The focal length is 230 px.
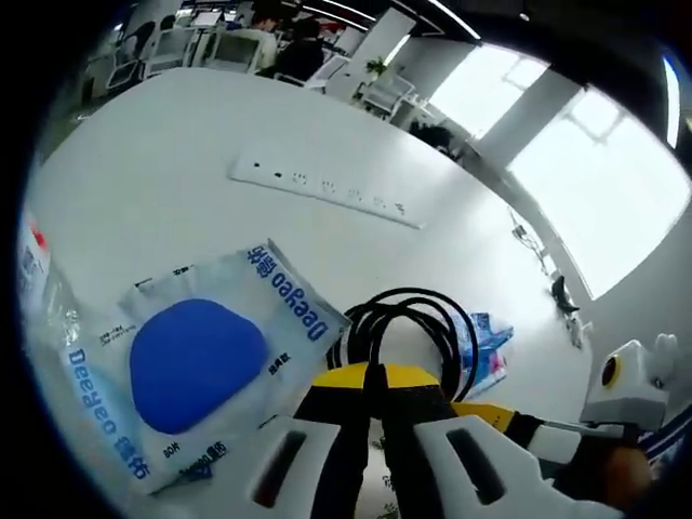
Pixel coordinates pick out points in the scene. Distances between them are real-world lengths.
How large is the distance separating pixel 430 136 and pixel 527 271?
2101 mm

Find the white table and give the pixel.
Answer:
(162, 162)

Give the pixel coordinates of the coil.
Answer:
[473, 360]

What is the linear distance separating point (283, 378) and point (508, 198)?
2439 mm

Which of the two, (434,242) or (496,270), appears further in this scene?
(496,270)

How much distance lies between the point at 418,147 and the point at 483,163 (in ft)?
6.069

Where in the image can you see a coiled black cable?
(418, 319)

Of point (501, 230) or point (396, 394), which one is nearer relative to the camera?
point (396, 394)

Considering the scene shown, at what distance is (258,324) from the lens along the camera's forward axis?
0.144 m

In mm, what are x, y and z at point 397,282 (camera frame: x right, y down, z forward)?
(33, 18, 260)

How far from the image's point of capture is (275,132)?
317 millimetres

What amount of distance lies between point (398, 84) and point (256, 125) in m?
2.879

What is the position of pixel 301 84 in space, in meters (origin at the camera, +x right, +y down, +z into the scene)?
(-0.529, -1.431, 1.327)

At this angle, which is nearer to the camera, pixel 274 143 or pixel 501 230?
pixel 274 143

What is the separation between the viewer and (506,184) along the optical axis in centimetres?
188.9

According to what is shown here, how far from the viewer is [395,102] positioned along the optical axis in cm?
242.5

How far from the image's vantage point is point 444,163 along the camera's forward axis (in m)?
0.797

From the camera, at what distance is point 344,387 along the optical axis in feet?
0.277

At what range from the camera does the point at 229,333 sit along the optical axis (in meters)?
0.128

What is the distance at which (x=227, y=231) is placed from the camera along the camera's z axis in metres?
0.180
